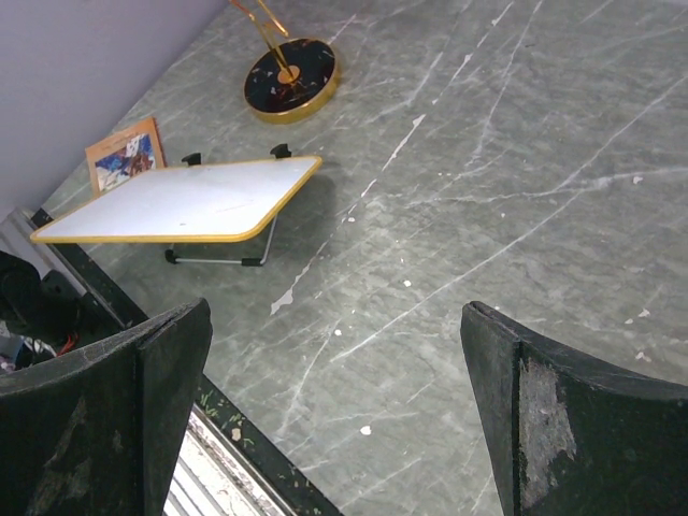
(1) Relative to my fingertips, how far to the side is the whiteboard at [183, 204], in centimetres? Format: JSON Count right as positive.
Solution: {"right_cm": -19}
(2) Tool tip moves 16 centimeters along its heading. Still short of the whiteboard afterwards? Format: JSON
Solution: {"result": true}
